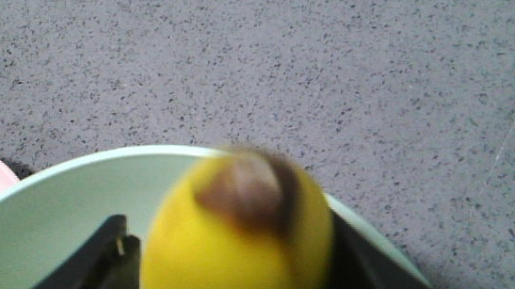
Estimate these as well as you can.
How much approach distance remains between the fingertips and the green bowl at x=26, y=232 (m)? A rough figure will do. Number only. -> 0.05
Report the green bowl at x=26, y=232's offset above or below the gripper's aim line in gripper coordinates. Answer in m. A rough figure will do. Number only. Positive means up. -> -0.03
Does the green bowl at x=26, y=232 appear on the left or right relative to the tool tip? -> left
